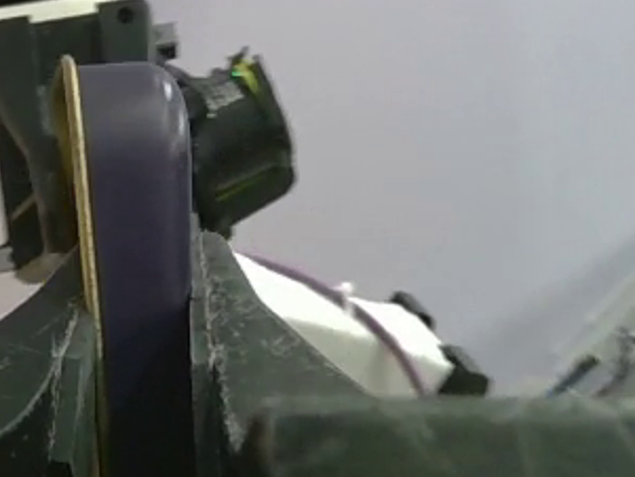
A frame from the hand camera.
Input: Which one is more in the foreground, the point at (507, 264) or the point at (226, 165)?
Output: the point at (226, 165)
Input: depth from camera for the point at (471, 104)
Output: about 91.3cm
Input: How much farther than the point at (114, 349) is the point at (463, 186) from the camera?
Output: about 82.2cm
Input: How far is the point at (406, 129) from me, looking through this camera?
Output: about 90.5cm
Input: depth from camera for the point at (473, 292)
Output: about 95.0cm
